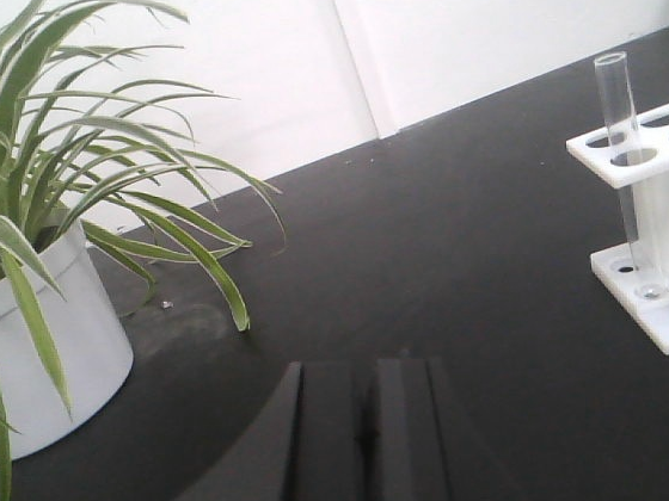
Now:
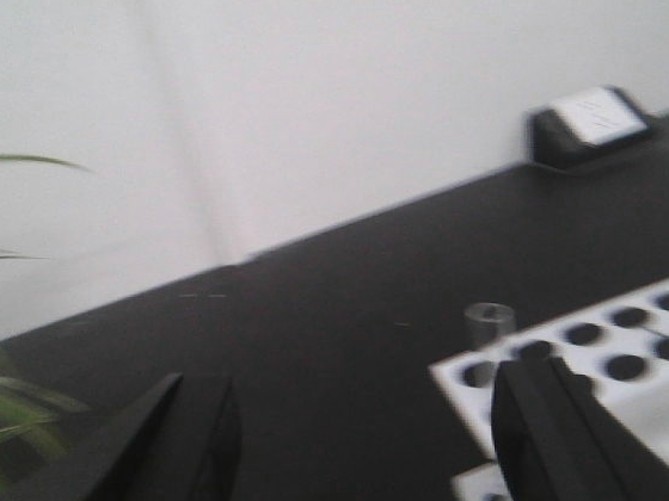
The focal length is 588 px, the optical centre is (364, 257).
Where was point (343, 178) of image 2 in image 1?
[486, 50]
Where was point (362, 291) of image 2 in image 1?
[505, 143]
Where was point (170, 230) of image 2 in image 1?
[328, 107]
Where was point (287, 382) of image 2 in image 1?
[436, 210]
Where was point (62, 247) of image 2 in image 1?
[243, 123]
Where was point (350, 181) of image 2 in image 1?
[493, 53]
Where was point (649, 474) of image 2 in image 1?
on the gripper
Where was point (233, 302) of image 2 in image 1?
[386, 163]
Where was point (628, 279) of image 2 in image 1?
out of view
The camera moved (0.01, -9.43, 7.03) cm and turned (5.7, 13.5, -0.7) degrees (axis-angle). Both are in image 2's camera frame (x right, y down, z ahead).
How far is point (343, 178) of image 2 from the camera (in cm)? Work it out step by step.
Match in image 1: (486, 50)
Lens distortion: small
With the camera's turn undone = (486, 50) rotated by (-5.7, -13.5, 0.7) degrees = (346, 118)
Disparity in y = 118 - 178 = -60 px
Pixels from centre = 118 - 257 = -139 px
Depth = (focal length · move down - pixels from centre · move ahead) / disparity = (588 · (-9.43) - (-139) · 7.03) / (-60) = (-5544.84 - (-977.17)) / (-60) = -4567.67 / (-60) = 76.1 cm
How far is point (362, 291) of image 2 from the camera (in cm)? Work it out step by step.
Match in image 1: (505, 143)
Lens distortion: small
With the camera's turn undone = (505, 143) rotated by (-5.7, -13.5, 0.7) degrees = (364, 206)
Disparity in y = 206 - 291 = -85 px
Pixels from centre = 206 - 257 = -51 px
Depth = (focal length · move down - pixels from centre · move ahead) / disparity = (588 · (-9.43) - (-51) · 7.03) / (-85) = (-5544.84 - (-358.53)) / (-85) = -5186.31 / (-85) = 61.0 cm
